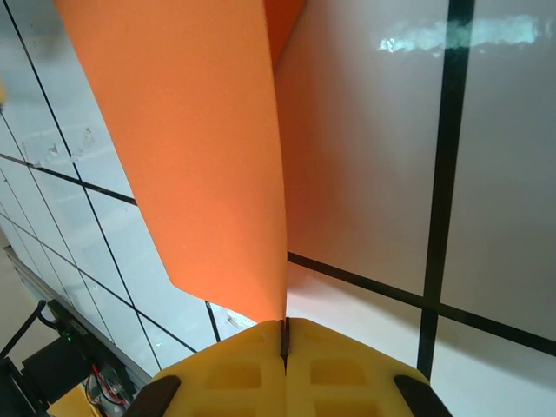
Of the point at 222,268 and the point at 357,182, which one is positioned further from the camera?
the point at 222,268

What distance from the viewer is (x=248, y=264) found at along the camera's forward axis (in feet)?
0.35

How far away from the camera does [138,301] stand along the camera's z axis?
0.24 metres

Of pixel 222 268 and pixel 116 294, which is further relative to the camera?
pixel 116 294

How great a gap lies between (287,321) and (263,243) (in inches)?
0.87

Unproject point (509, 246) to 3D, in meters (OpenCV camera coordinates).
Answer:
(0.045, 0.007, 0.067)

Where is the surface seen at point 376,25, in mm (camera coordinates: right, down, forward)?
(19, -35, 64)

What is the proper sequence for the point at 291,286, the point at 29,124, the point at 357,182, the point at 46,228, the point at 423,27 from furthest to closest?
1. the point at 46,228
2. the point at 29,124
3. the point at 291,286
4. the point at 357,182
5. the point at 423,27

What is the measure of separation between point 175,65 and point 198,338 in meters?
0.15

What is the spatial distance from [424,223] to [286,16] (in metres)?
0.05

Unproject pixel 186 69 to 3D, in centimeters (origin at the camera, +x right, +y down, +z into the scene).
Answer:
(-2.2, -3.5, 8.4)

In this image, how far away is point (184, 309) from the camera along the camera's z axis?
0.620 ft

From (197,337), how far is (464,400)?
0.470 ft

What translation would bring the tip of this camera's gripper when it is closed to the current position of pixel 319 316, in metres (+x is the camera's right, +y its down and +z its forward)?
(0.012, 0.001, 0.022)

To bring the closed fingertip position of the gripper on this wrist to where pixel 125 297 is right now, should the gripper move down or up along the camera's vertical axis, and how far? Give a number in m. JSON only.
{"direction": "down", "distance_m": 0.029}

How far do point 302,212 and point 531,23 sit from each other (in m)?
0.06

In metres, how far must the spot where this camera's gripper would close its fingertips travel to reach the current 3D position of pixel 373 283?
0.03

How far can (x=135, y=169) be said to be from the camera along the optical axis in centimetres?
13.3

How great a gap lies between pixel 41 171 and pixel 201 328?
0.572 ft

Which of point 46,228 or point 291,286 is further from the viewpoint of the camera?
point 46,228

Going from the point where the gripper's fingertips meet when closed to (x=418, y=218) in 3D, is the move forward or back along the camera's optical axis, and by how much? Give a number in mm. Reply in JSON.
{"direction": "back", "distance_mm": 17}

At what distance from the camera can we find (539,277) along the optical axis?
0.07m

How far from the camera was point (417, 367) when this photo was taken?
97 millimetres

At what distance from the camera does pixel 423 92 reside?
6.4cm

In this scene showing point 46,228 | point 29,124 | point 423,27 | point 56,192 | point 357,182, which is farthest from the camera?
point 46,228

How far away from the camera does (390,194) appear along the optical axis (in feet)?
0.26

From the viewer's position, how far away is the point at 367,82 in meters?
0.07
